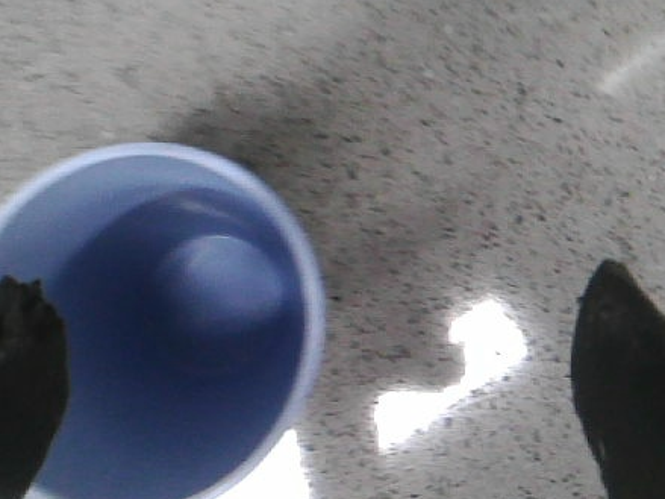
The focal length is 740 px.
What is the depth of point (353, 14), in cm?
27.6
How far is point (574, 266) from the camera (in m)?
0.262
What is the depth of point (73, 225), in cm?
18.7
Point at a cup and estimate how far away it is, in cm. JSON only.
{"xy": [177, 272], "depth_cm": 26.2}
